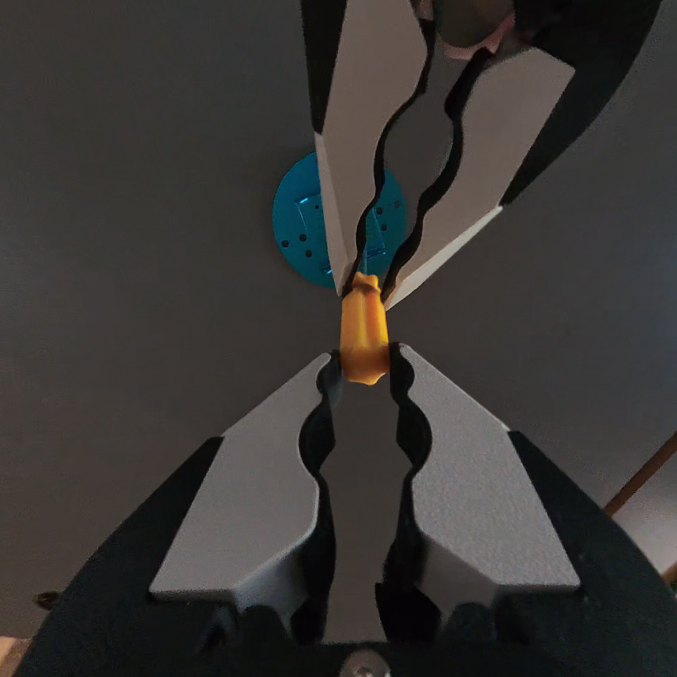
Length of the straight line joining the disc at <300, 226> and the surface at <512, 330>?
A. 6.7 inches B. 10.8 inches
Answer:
A
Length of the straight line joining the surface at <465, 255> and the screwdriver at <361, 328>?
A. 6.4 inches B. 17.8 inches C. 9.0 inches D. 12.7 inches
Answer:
A
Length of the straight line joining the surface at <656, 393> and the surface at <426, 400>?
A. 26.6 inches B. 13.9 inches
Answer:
B
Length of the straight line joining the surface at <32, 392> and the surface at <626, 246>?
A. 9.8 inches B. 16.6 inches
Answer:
B
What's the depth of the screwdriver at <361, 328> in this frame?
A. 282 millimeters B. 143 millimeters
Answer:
B
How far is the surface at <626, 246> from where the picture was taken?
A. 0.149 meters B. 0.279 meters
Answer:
B
